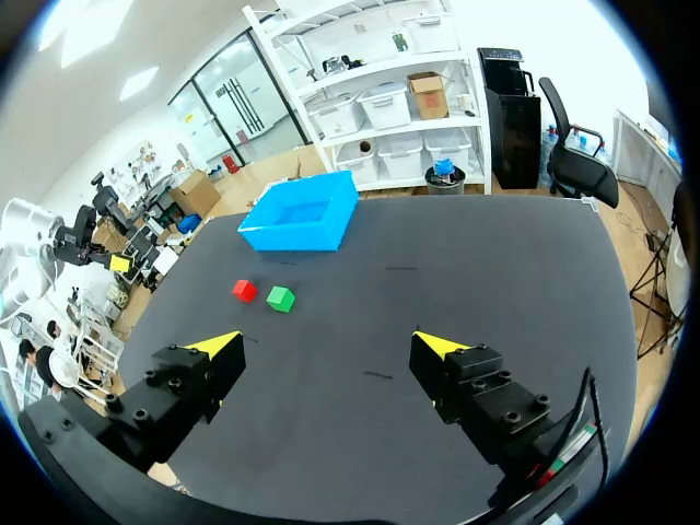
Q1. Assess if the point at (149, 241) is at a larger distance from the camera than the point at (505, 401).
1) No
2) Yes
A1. 2)

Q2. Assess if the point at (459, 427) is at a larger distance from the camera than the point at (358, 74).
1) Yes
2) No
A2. 2)

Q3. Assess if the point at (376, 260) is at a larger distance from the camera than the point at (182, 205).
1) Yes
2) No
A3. 2)

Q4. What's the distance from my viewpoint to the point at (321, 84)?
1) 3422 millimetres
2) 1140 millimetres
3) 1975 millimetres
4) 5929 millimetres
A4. 2)

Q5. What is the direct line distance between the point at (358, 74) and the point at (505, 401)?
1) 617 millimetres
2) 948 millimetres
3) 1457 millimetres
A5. 3)

